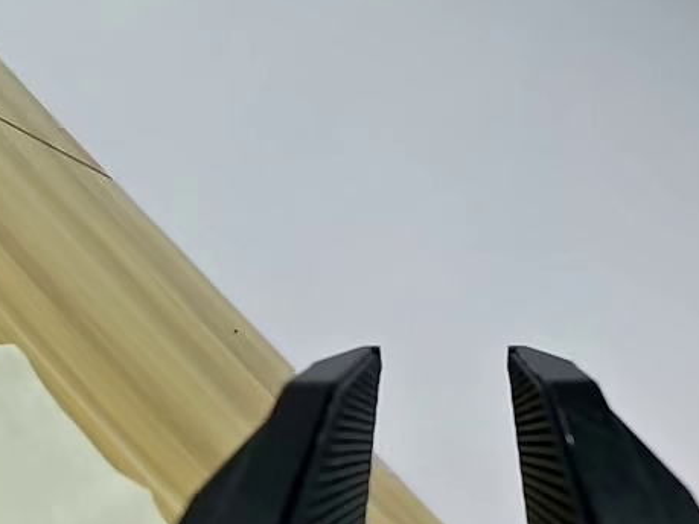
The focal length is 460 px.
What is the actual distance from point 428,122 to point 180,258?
1.312 ft

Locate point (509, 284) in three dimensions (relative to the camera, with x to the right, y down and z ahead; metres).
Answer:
(0.216, 0.029, 0.606)

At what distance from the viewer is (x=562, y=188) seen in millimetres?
612

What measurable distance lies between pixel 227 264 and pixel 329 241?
14.9 centimetres

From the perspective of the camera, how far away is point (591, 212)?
598mm

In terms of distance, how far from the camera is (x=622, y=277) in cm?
57.9

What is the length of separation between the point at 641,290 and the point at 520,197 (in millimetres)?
202

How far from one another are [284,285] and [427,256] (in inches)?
8.02

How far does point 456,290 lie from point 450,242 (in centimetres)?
6.5

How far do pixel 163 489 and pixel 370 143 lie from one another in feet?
1.633

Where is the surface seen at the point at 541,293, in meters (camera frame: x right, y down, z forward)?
(0.257, 0.041, 0.596)

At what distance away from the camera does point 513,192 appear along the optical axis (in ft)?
2.050

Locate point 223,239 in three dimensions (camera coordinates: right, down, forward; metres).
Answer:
(-0.177, -0.029, 0.689)

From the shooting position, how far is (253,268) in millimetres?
674

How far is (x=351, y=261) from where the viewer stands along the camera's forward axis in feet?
2.131

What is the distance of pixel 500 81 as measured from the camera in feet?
2.138

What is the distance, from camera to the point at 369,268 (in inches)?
25.24

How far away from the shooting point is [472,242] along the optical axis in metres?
0.624
